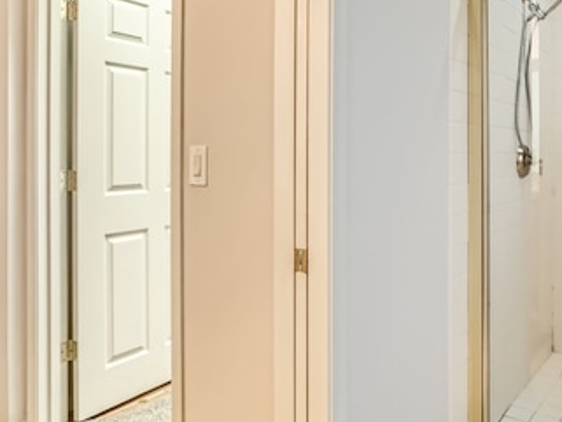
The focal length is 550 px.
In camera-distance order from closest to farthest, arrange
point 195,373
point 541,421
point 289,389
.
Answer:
point 289,389
point 195,373
point 541,421

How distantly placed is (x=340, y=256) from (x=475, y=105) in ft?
3.33

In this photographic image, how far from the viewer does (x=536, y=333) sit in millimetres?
2657

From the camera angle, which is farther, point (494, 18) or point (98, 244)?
point (98, 244)

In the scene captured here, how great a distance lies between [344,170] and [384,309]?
1.46ft

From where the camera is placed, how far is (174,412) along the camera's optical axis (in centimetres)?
191

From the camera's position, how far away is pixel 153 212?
8.86ft

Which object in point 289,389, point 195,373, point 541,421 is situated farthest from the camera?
point 541,421

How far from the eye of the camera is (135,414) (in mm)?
2582

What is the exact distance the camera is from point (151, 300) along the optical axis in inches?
107

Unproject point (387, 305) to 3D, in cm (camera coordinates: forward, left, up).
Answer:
(156, -31, -27)

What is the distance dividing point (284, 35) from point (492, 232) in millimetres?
1254

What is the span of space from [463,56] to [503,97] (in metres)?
0.41

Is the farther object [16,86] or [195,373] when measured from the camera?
[16,86]

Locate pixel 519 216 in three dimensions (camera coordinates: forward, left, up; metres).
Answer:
(2.41, -1.10, -0.03)

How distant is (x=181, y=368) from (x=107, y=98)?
4.07ft

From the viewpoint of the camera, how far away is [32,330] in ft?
7.88

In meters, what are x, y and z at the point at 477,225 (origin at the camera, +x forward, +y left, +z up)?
(2.03, -0.76, -0.05)

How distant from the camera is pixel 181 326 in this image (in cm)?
187

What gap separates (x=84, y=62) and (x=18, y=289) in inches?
37.4

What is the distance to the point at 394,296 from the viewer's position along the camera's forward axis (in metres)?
1.59

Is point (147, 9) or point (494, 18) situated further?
point (147, 9)

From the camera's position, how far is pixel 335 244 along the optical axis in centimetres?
134
